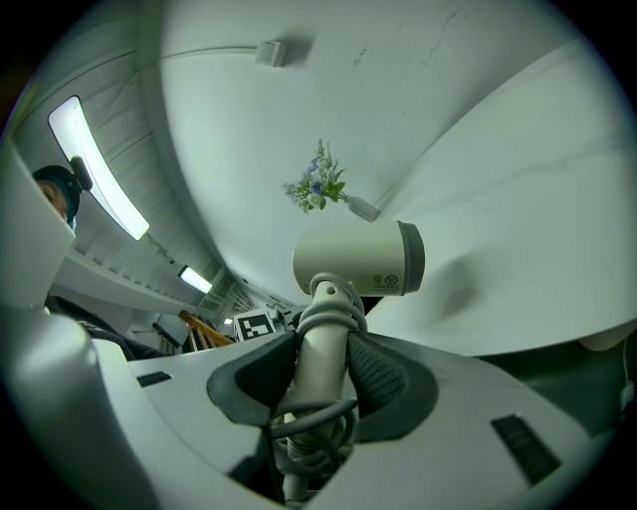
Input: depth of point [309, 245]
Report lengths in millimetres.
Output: Roughly 133 millimeters.
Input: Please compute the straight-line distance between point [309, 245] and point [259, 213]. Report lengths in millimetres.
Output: Roughly 1014 millimeters.
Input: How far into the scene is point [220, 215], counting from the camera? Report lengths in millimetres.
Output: Roughly 1285 millimeters.
